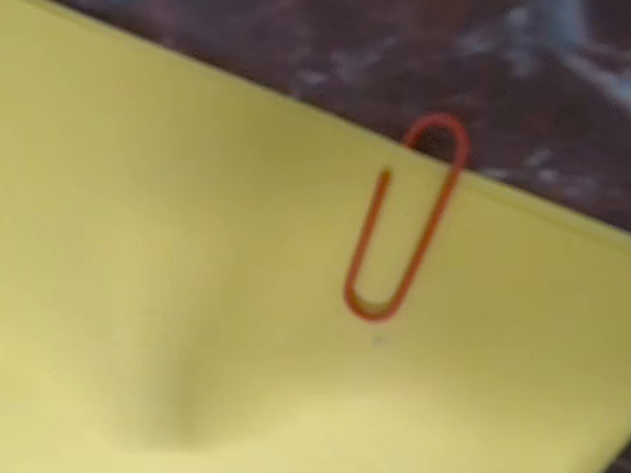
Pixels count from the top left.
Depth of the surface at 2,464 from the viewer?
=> 12.1 centimetres
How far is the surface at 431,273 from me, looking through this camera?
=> 7.6 centimetres
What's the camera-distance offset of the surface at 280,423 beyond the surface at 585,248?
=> 2.4 centimetres
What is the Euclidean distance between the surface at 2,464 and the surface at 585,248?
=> 12.0 centimetres
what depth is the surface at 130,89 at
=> 7.5 centimetres
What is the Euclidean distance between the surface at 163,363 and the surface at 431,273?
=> 4.7 centimetres
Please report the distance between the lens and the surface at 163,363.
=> 9.5 centimetres
